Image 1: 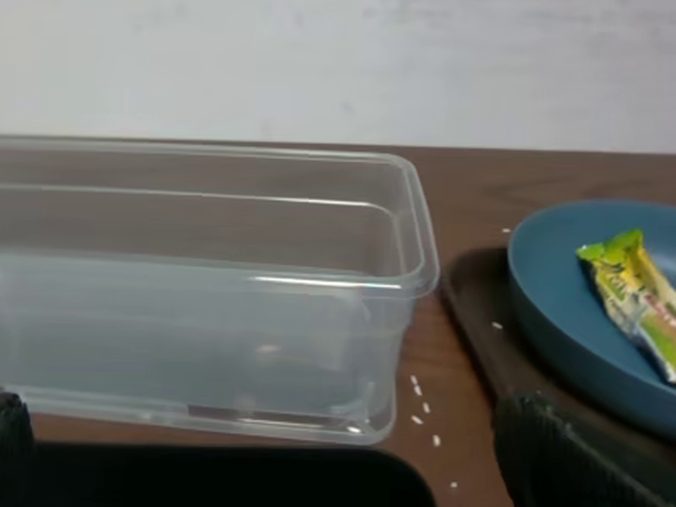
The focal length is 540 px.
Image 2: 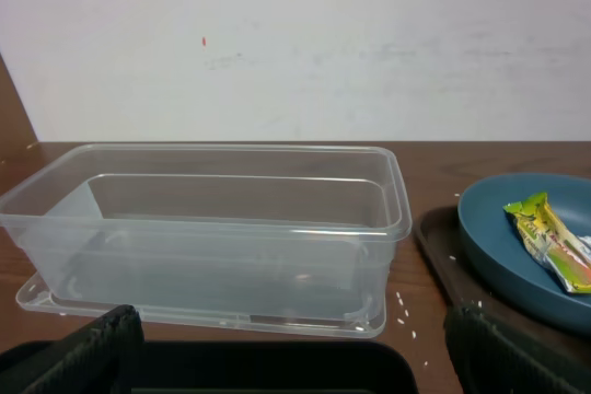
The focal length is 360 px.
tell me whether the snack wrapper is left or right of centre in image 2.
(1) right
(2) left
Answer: 1
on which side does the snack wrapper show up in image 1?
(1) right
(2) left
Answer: 1
